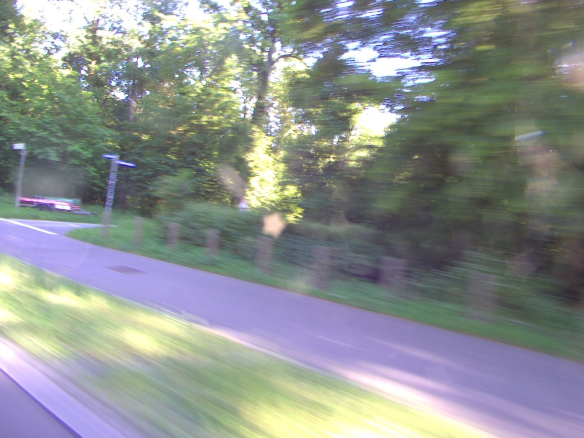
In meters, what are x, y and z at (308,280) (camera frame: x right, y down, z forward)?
(0.40, 1.40, 8.40)

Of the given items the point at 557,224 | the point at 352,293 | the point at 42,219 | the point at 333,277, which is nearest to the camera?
the point at 557,224

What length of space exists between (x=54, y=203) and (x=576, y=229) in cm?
2303

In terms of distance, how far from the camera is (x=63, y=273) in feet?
23.7

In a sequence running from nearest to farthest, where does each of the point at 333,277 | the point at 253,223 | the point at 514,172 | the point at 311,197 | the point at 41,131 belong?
1. the point at 514,172
2. the point at 333,277
3. the point at 311,197
4. the point at 253,223
5. the point at 41,131

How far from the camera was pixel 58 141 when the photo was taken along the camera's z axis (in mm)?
26711

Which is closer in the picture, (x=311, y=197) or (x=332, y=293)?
(x=332, y=293)

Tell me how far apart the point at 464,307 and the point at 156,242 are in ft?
30.3

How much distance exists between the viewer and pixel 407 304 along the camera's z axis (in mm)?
6616

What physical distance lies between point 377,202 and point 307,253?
2.74 m

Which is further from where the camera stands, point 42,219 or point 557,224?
point 42,219

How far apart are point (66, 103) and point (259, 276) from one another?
20263mm

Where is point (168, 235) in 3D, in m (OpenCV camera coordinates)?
(-3.96, 0.53, 11.85)

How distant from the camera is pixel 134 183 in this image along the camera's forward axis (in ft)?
87.5

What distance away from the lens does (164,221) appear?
12.1 m

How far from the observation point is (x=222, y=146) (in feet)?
84.2

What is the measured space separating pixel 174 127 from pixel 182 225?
16442 mm

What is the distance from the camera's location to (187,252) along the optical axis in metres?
10.8

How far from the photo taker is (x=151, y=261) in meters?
9.79

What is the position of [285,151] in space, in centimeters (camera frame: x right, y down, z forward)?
(-17, -181, 1008)

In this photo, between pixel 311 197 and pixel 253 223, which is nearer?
pixel 311 197

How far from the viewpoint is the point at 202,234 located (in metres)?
10.7

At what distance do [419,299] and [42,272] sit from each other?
24.3ft
